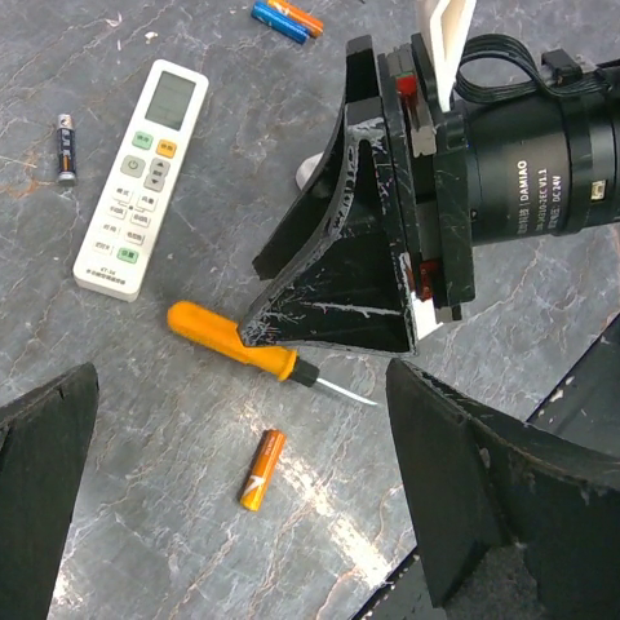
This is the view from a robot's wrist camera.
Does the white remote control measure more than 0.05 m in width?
nope
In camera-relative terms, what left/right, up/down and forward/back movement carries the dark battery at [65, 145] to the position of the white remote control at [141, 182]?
right: 0.045 m, down: 0.023 m, back: 0.006 m
